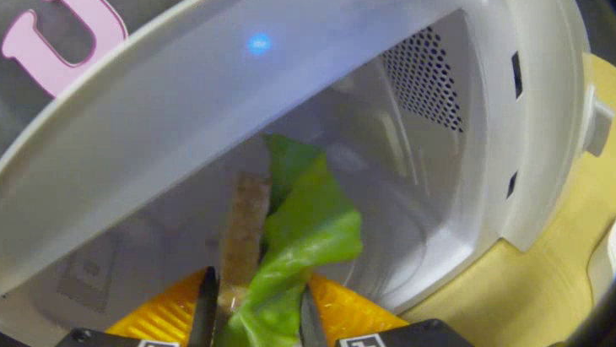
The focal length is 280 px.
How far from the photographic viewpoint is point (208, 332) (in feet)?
0.273

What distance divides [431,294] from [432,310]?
1.7cm

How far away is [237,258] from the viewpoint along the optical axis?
107 mm

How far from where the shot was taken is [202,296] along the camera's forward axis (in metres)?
0.101

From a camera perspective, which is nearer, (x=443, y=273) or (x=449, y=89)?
(x=449, y=89)

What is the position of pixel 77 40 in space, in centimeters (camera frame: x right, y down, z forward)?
(-37.5, -26.0, 27.6)

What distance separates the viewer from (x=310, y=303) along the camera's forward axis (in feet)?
0.340

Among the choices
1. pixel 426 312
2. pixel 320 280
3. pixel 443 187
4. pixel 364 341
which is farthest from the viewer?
pixel 426 312

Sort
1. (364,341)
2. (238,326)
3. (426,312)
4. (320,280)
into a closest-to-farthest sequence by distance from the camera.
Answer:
(364,341)
(238,326)
(320,280)
(426,312)

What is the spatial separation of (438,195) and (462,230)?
0.119 ft

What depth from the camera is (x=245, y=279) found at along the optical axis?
0.344ft

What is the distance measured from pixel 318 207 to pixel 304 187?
1.2 centimetres

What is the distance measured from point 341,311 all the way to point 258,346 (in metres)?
0.041

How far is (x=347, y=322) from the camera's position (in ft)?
0.293

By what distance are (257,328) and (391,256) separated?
130 mm

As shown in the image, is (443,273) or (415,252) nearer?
(443,273)

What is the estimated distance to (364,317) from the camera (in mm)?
92

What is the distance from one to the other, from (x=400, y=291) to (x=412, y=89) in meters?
0.151

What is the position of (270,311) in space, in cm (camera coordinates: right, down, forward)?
(-1.3, 6.9, 10.4)

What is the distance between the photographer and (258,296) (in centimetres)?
10.2

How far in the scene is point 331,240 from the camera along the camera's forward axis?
11.3 cm

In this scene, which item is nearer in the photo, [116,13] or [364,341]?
[364,341]

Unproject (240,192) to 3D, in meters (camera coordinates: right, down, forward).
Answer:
(-0.029, 0.010, 0.117)
